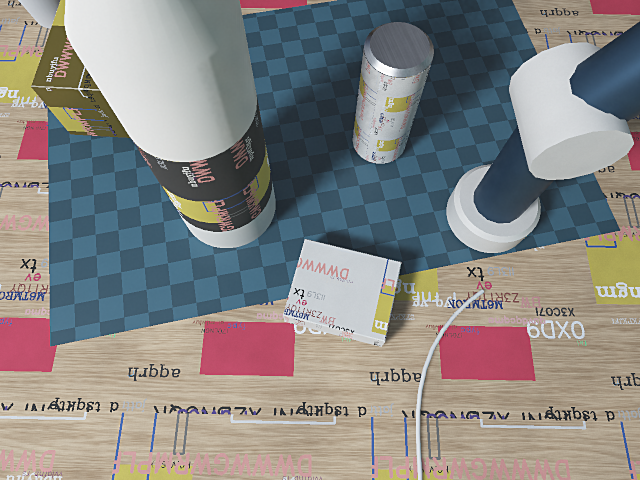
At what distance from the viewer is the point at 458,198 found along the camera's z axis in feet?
1.407

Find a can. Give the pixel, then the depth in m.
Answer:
(390, 89), 0.372 m

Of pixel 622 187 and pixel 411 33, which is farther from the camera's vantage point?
pixel 622 187

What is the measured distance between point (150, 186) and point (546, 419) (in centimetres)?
40.8

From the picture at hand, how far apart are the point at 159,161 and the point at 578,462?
0.388 metres

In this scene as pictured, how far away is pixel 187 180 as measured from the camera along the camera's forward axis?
0.325 metres

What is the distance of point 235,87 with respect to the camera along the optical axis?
270mm

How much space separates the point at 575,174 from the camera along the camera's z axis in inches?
12.63

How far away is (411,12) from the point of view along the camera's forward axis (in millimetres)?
552

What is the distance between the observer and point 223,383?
40.4 centimetres

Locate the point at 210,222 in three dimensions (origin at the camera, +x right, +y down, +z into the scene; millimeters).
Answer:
(-88, -14, 391)

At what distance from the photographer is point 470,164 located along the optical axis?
1.576 ft

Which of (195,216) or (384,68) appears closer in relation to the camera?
(384,68)

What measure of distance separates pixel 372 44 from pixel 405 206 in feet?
0.517

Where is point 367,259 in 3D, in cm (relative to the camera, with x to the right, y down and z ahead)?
(4.1, 1.7, 41.5)

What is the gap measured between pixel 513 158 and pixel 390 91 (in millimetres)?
105

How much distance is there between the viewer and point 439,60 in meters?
0.527

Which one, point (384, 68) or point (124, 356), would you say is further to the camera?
point (124, 356)
